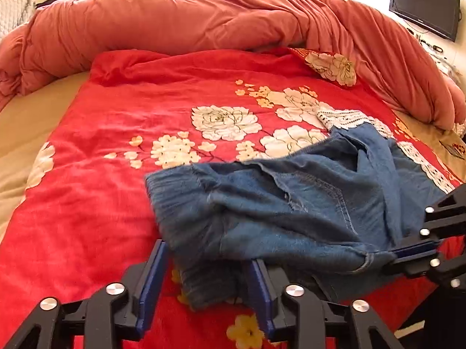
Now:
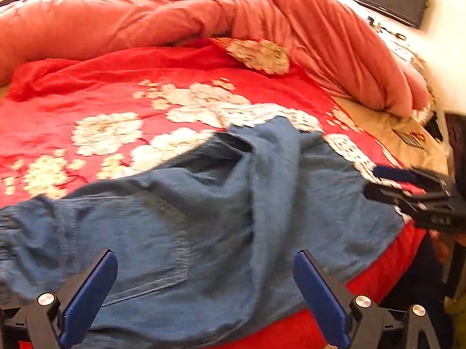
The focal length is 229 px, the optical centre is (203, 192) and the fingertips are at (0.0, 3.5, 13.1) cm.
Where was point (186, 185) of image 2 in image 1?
[335, 169]
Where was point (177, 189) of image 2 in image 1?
[332, 171]
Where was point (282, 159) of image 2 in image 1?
[382, 157]
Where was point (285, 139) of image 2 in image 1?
[379, 142]
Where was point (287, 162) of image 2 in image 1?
[385, 159]
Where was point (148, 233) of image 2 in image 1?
[316, 204]
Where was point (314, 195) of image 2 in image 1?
[404, 187]
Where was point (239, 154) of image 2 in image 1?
[356, 150]
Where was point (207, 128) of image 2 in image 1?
[313, 128]
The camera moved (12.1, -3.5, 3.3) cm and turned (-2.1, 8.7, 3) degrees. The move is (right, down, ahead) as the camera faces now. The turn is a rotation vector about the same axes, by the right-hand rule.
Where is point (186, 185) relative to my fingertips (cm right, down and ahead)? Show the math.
Same point in image 1: (335, 169)
Lens distortion: too large to triangulate
Depth by eye: about 20.2 cm
Right of the camera = (x - centre x) * depth / focal length = (186 - 203) * 20.2 / 229 = -1.5 cm
Down from the camera = (y - centre y) * depth / focal length = (185 - 192) * 20.2 / 229 = -0.6 cm
Offset = (right, down, depth) - fingertips = (-1.5, -0.6, 20.2) - (0.0, 3.5, 13.1) = (-1.5, -4.1, 7.1) cm
Between the fingers? no
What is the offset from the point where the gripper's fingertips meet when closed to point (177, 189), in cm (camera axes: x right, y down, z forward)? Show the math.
Same point in image 1: (332, 171)
Lens distortion: too large to triangulate
Depth by eye: about 19.9 cm
Right of the camera = (x - centre x) * depth / focal length = (177 - 203) * 19.9 / 229 = -2.3 cm
Down from the camera = (y - centre y) * depth / focal length = (189 - 192) * 19.9 / 229 = -0.3 cm
Offset = (right, down, depth) - fingertips = (-2.3, -0.3, 19.9) - (0.0, 3.5, 13.1) = (-2.3, -3.8, 6.8) cm
Between the fingers? no
